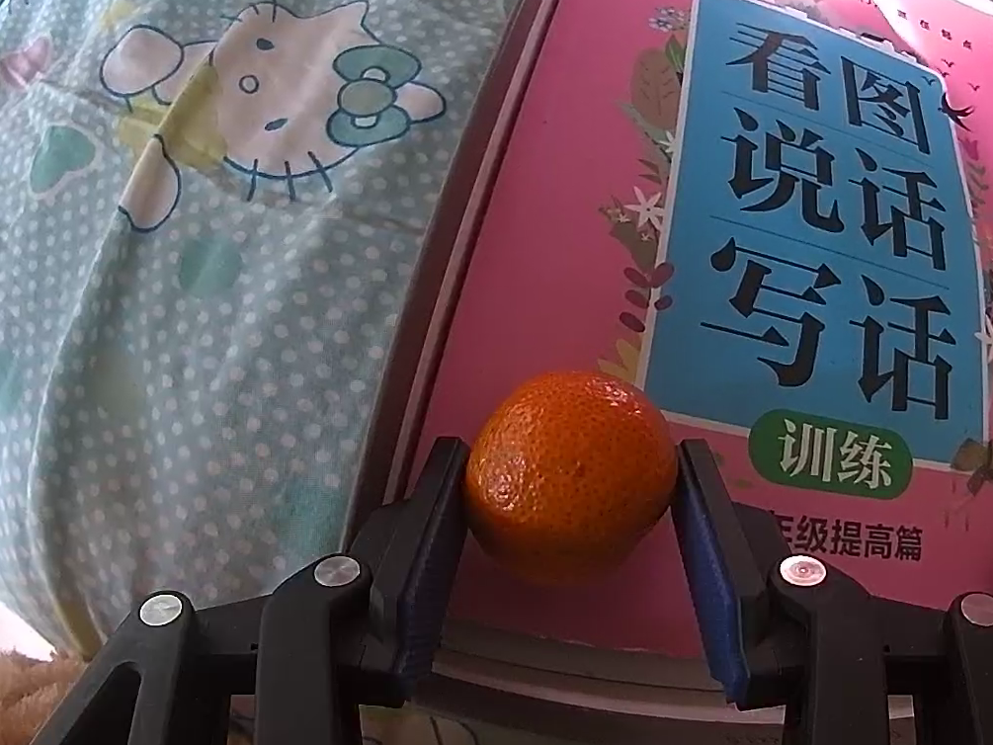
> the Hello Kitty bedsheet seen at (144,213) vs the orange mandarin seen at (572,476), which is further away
Hello Kitty bedsheet
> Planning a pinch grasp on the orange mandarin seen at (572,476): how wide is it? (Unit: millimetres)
39
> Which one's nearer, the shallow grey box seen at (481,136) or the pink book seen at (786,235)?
shallow grey box
